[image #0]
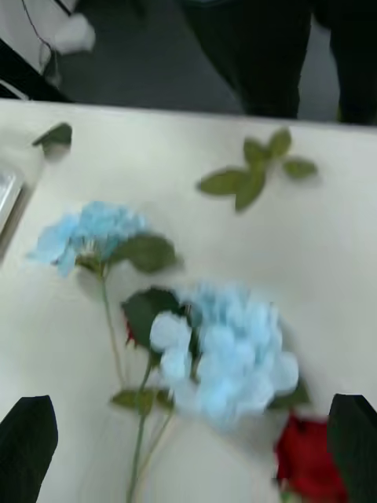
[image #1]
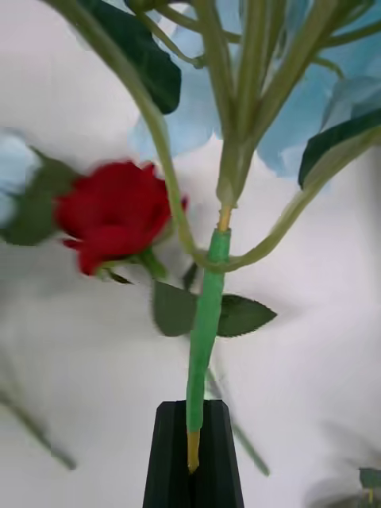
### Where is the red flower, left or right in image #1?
left

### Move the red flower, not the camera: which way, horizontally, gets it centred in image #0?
left

